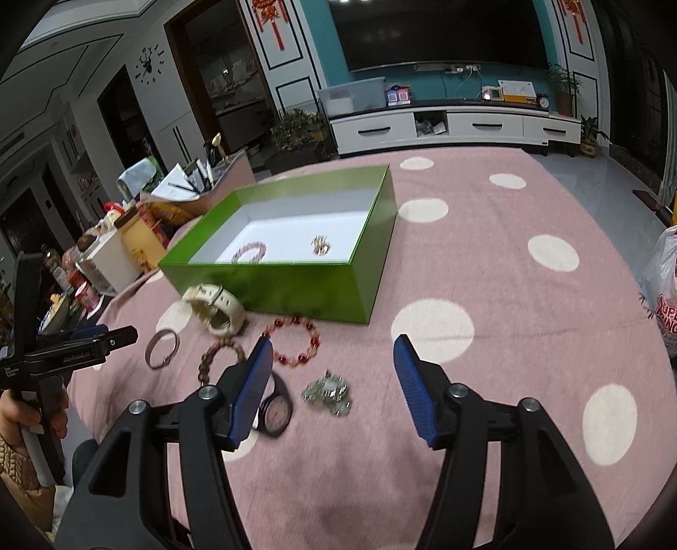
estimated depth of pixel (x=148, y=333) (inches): 12.0
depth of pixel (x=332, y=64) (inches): 62.0
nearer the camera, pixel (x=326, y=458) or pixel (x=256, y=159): pixel (x=326, y=458)
